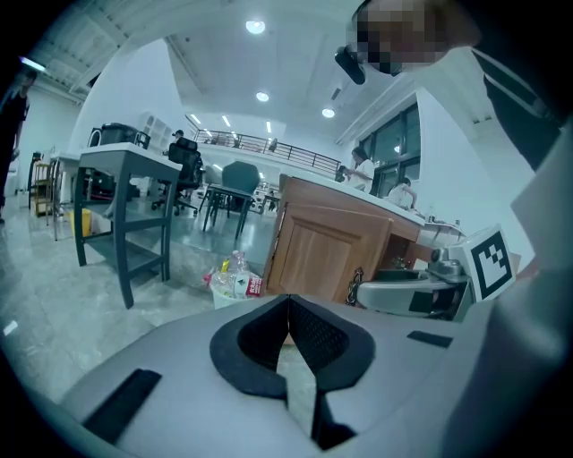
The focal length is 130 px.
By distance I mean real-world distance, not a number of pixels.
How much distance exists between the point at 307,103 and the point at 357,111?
1981 mm

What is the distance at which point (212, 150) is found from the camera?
16.760ft

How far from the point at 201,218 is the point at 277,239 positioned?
1.63 meters

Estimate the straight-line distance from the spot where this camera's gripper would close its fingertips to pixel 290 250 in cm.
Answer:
25.4

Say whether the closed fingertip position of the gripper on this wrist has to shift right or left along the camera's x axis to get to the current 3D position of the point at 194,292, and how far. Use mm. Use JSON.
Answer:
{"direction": "left", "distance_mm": 623}

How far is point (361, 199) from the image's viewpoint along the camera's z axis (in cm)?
39.2

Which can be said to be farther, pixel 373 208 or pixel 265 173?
pixel 265 173

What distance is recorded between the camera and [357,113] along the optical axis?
395.0 centimetres

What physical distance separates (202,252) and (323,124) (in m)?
6.68

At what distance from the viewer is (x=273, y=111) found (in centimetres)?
478.2

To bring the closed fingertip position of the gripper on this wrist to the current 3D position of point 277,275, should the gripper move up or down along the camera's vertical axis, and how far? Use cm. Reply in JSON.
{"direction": "down", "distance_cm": 8.9}

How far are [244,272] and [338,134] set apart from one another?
22.739ft

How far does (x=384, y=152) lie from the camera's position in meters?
3.65

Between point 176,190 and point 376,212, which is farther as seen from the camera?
point 176,190

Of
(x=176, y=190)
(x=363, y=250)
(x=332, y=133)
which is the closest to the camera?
(x=363, y=250)

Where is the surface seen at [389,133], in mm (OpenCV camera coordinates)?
(3450, -3213, 3390)

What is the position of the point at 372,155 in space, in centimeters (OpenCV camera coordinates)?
(315.6, -275.5, 426.6)

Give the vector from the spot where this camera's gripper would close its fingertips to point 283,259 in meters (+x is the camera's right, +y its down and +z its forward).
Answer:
(-0.022, 0.038, 0.271)

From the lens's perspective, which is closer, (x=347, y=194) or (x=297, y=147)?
(x=347, y=194)

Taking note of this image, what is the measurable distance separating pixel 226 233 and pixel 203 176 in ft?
4.00

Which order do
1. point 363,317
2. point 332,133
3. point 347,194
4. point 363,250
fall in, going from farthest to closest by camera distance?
point 332,133 → point 347,194 → point 363,250 → point 363,317

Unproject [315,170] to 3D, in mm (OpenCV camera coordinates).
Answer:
(1258, -2656, 5872)

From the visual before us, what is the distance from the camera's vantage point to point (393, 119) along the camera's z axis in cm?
310.7

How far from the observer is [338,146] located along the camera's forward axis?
5.74 m

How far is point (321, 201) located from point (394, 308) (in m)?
0.33

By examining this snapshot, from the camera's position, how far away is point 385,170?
137.91 inches

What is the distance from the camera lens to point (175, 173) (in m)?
0.62
